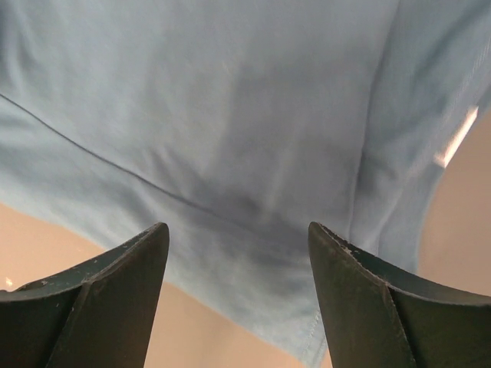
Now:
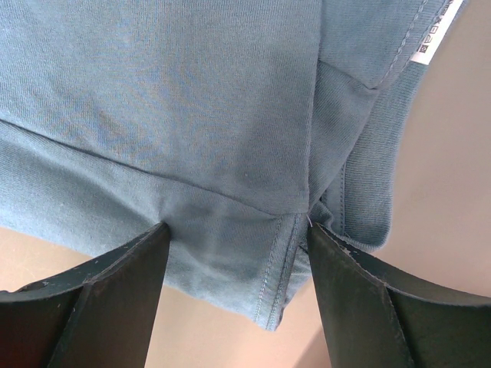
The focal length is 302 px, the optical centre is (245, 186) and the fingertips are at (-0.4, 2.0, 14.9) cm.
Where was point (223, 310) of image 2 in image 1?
[272, 347]
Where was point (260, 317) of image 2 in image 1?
[308, 352]
